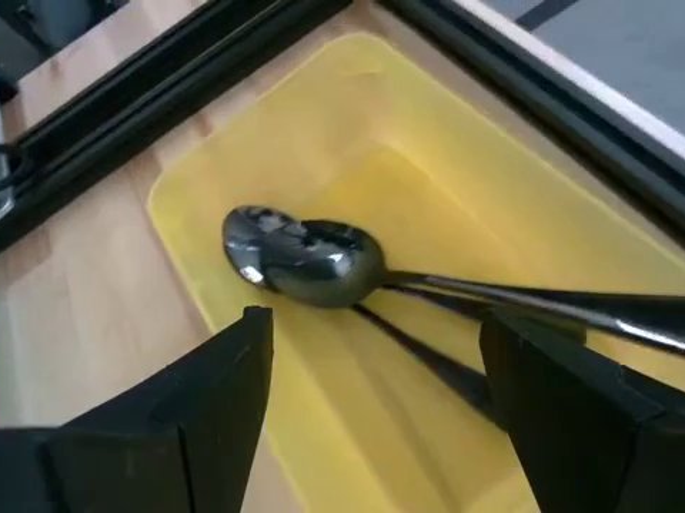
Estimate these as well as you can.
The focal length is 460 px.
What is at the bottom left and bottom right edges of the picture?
Those are the black fingers of the gripper.
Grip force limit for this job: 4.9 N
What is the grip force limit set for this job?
The grip force limit is 4.9 N.
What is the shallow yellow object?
A plastic tray
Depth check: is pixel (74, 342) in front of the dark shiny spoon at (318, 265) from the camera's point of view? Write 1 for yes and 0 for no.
0
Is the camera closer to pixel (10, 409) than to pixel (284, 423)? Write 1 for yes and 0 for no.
0
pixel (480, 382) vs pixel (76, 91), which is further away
Pixel (76, 91).
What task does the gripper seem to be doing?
It seems to be reaching for utensils that lie in a tray.
